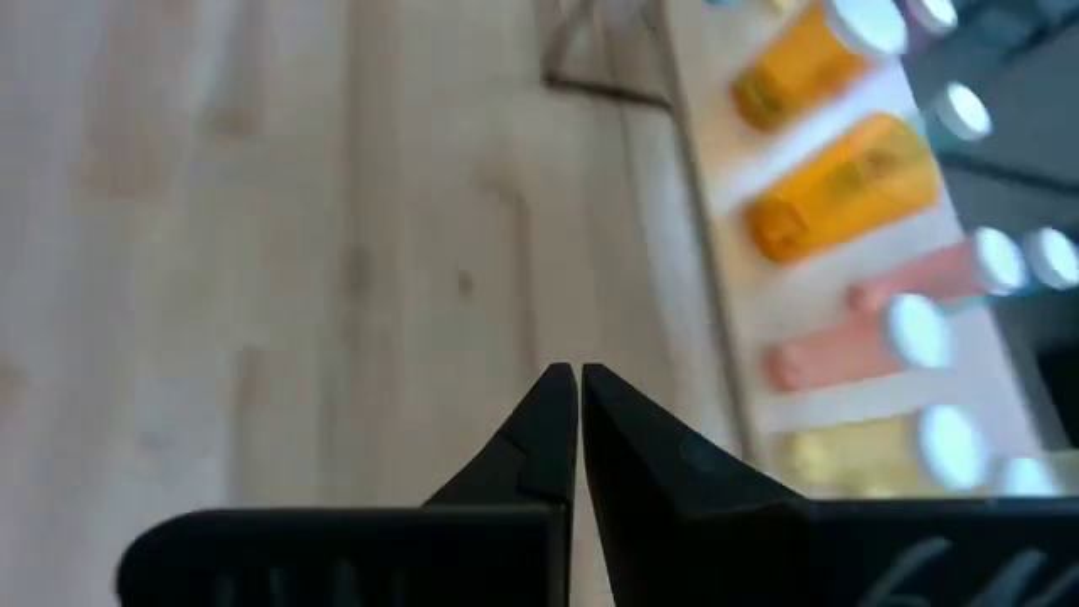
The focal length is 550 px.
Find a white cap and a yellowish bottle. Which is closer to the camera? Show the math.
White cap: pixel (1047, 245), depth ≈ 23.4 cm
Yellowish bottle: pixel (867, 182), depth ≈ 21.1 cm
Depths: 21.1 < 23.4
Answer: yellowish bottle
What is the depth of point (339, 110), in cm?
35.4
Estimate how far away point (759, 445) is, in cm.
21.6
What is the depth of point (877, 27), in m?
0.22
